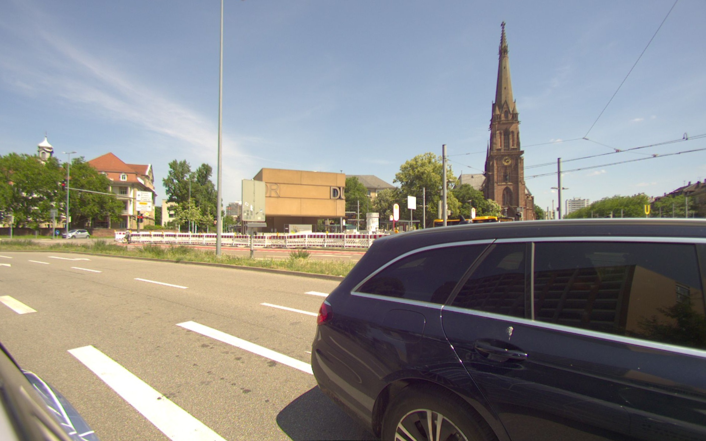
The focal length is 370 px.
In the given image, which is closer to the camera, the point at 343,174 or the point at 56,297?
the point at 56,297

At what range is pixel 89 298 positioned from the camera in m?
7.92

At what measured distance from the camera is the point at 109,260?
60.8 feet

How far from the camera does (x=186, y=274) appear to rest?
11.7 metres

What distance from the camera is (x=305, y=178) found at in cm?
3909

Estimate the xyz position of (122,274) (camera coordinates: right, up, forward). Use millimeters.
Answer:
(-7454, -1779, 12163)

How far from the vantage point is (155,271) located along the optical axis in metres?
12.9

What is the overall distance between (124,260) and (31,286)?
889 centimetres

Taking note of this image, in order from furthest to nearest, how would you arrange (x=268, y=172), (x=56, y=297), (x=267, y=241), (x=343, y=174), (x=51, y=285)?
(x=343, y=174) > (x=268, y=172) > (x=267, y=241) > (x=51, y=285) > (x=56, y=297)

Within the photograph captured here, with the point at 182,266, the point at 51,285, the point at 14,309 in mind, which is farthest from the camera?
the point at 182,266

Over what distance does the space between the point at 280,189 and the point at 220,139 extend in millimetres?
21938

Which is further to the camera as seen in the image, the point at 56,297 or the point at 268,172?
the point at 268,172

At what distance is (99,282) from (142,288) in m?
2.27

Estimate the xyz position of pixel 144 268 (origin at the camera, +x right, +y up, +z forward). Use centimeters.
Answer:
(-777, -182, 1404)

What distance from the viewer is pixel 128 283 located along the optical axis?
10021 mm

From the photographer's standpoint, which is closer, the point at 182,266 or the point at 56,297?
the point at 56,297

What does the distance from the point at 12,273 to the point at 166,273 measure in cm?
603

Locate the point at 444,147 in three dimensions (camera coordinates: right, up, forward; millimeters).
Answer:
(6681, 4755, 25176)

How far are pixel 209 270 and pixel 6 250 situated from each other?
2307 cm

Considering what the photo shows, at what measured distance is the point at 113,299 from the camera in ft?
25.5

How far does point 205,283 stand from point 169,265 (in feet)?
19.8

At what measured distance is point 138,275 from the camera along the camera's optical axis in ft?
38.4

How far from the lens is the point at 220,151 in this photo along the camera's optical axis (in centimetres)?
1620
